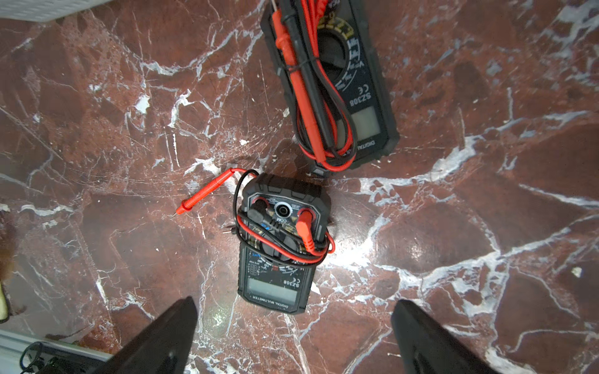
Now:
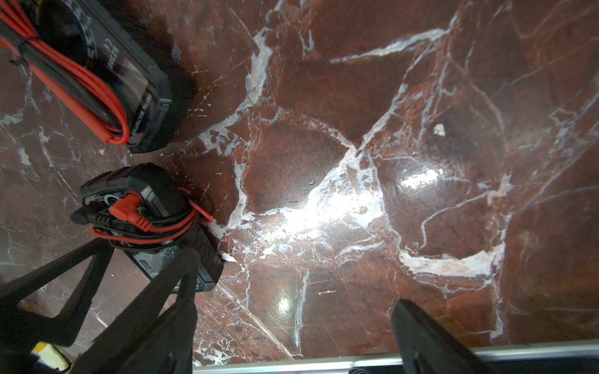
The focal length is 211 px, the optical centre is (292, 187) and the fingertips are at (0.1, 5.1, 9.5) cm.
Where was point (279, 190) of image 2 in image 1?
[408, 254]
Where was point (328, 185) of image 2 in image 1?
[457, 269]
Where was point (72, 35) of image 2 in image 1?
[334, 65]
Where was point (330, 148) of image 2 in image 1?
[478, 243]
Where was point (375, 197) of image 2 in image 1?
[494, 297]
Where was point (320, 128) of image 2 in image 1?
[479, 225]
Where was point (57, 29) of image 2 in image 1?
[325, 54]
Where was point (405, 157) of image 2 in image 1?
[538, 278]
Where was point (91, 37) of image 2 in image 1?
[351, 75]
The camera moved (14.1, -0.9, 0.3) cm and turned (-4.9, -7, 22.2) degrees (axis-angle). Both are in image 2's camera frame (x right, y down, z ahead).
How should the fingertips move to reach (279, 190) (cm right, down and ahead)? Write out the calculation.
Same point in image 1: (408, 254)
Lens distortion: small
With the camera's turn undone = (408, 254) rotated by (4.9, 7, -22.2) degrees = (457, 183)
Disparity in x = 457 - 279 = 178 px
Pixels from centre = 457 - 292 = 165 px
Depth = (focal length · move right - pixels from centre · move ahead) / disparity = (211 · 14.1 - 165 · 0.3) / 178 = (2975.1 - 49.5) / 178 = 2925.6 / 178 = 16.4 cm
Right of the camera = (x - centre x) · depth / focal length = (279 - 292) · 16.4 / 211 = -1.0 cm
Down from the camera = (y - centre y) · depth / focal length = (190 - 187) · 16.4 / 211 = 0.2 cm
Offset = (right, down, depth) - fingertips = (-1.0, 0.2, 16.4) - (0.1, 5.1, 9.5) = (-1.1, -4.9, 6.9) cm
If I closed now, would that point be between the fingertips? no
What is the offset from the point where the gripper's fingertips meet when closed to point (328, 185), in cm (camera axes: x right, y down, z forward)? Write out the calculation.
Same point in image 1: (457, 269)
Lens distortion: small
With the camera's turn undone = (457, 269) rotated by (4.9, 7, -22.2) degrees = (518, 178)
Disparity in x = 518 - 328 = 190 px
Pixels from centre = 518 - 292 = 226 px
Depth = (focal length · move right - pixels from centre · move ahead) / disparity = (211 · 14.1 - 226 · 0.3) / 190 = (2975.1 - 67.8) / 190 = 2907.3 / 190 = 15.3 cm
Right of the camera = (x - centre x) · depth / focal length = (328 - 292) · 15.3 / 211 = 2.6 cm
Down from the camera = (y - centre y) · depth / focal length = (185 - 187) · 15.3 / 211 = -0.1 cm
Offset = (right, down, depth) - fingertips = (2.6, -0.1, 15.3) - (0.1, 5.1, 9.5) = (2.5, -5.2, 5.8) cm
If I closed now, would that point be between the fingertips? no
